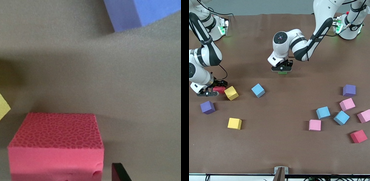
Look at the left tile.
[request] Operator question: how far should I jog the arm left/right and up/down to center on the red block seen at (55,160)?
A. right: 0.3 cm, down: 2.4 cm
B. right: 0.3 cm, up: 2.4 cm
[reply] B
